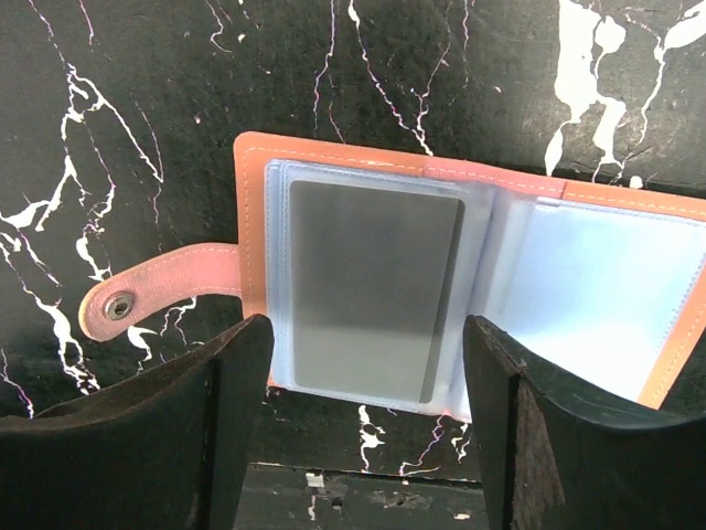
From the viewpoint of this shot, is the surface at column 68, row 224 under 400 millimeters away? Yes.
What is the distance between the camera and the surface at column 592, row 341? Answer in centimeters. 16.2 centimeters.
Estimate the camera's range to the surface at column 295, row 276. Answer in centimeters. About 17.0 centimeters.
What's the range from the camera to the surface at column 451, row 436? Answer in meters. The camera is 0.204 meters from the surface at column 451, row 436.
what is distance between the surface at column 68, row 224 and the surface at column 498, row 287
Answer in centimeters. approx 15.6 centimeters
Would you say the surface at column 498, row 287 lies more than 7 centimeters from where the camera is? Yes.
